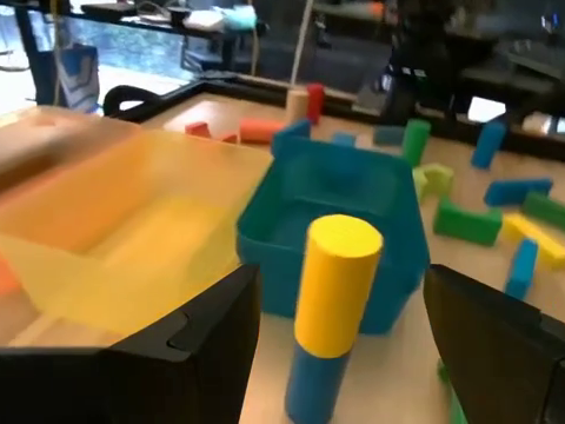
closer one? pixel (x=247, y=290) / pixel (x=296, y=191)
pixel (x=247, y=290)
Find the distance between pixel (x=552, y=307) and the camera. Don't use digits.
three hundred one millimetres
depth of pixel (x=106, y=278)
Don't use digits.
two hundred nine millimetres
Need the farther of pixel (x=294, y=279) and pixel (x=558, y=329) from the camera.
pixel (x=294, y=279)
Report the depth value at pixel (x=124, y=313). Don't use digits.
two hundred twenty-six millimetres
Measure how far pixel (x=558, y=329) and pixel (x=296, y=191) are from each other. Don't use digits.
three hundred forty-six millimetres
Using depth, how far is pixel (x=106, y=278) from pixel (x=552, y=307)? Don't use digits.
three hundred thirty-four millimetres
